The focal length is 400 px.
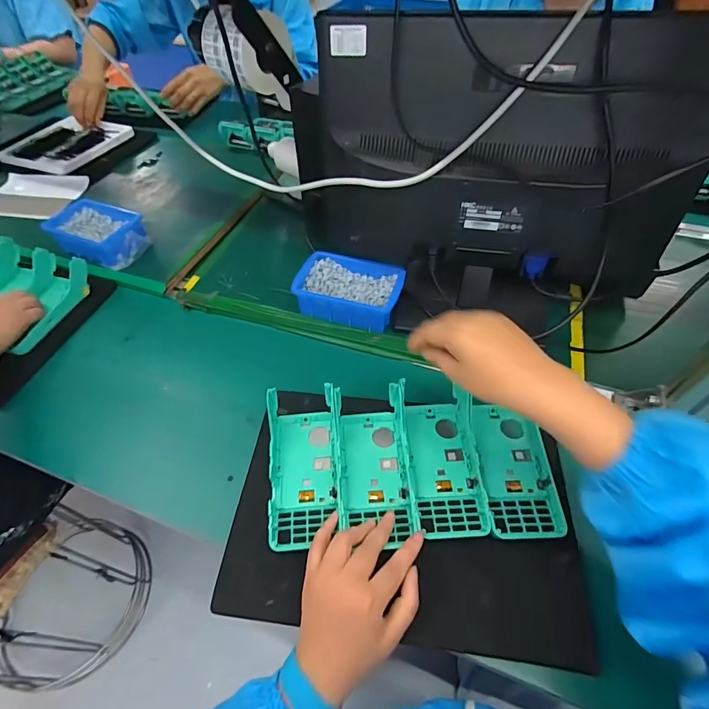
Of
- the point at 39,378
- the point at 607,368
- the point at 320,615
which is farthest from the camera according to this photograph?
the point at 607,368

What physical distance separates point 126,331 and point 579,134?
0.656m

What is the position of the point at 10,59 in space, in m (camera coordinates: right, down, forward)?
(-1.100, -0.942, 1.262)

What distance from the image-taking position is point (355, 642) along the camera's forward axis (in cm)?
32.8

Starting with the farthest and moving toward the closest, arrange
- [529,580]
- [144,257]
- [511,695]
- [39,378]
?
[144,257] > [39,378] > [511,695] > [529,580]

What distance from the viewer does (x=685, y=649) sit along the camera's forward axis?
10.15 inches

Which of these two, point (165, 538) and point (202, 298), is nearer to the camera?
point (202, 298)

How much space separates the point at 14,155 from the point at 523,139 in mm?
1057

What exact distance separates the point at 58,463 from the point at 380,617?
1.729 ft

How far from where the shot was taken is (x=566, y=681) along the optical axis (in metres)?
0.356

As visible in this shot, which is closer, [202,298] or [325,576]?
[325,576]

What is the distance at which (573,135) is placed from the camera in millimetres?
433

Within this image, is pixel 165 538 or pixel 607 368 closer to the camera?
pixel 607 368

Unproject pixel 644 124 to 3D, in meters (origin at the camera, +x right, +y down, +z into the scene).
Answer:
(0.300, -0.238, 0.417)

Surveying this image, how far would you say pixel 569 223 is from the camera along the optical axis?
491 mm

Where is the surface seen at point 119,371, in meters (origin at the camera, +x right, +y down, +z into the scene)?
(-0.368, 0.026, 0.621)

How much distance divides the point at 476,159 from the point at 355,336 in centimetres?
27.1

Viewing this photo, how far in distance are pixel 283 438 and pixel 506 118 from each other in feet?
1.428

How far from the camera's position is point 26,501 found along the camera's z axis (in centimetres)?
58.7

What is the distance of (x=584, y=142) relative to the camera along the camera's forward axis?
0.434 metres

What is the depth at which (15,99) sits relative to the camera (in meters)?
1.194

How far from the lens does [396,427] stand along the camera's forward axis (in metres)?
0.478

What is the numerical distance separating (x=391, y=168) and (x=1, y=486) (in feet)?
2.287
